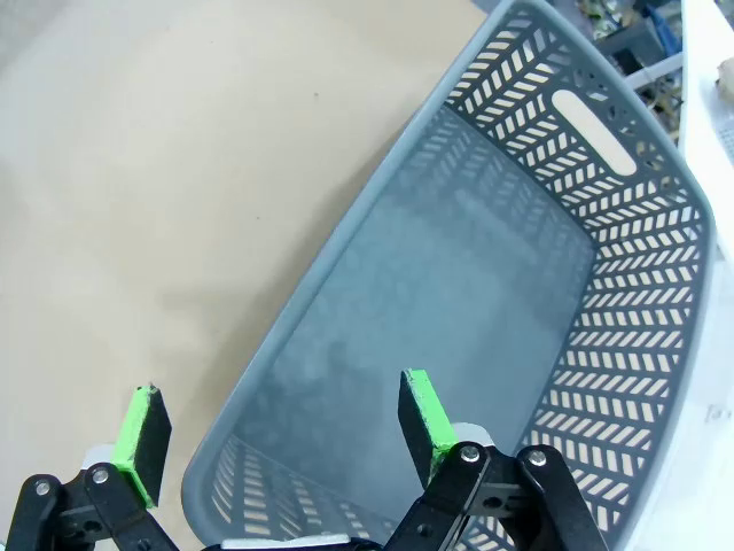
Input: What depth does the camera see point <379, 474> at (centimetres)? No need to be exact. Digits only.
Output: 25
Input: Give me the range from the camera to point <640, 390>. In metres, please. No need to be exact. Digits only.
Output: 0.22
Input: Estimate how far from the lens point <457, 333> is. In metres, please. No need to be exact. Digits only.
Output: 0.28
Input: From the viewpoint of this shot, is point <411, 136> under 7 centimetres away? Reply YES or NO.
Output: NO
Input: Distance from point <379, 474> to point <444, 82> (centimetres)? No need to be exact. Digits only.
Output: 23
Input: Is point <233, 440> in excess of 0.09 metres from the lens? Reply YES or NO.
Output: YES
